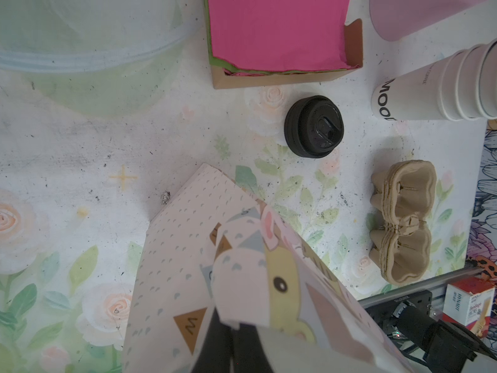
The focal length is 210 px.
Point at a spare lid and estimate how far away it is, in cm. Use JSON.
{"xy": [314, 127], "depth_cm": 31.0}
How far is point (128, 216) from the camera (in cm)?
28.2
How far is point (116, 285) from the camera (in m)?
0.289
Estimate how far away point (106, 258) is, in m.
0.280
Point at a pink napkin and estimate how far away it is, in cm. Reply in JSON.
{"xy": [277, 35], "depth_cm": 26.9}
